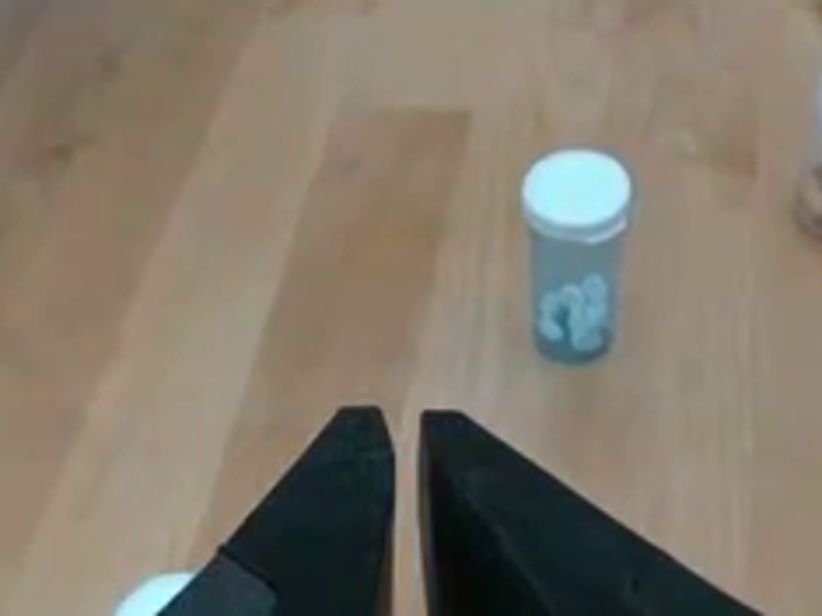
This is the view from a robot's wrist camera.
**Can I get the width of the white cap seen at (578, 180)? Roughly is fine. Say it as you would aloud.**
Twenty-six millimetres

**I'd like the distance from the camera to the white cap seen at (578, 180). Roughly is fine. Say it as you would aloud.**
Two hundred eighty-three millimetres

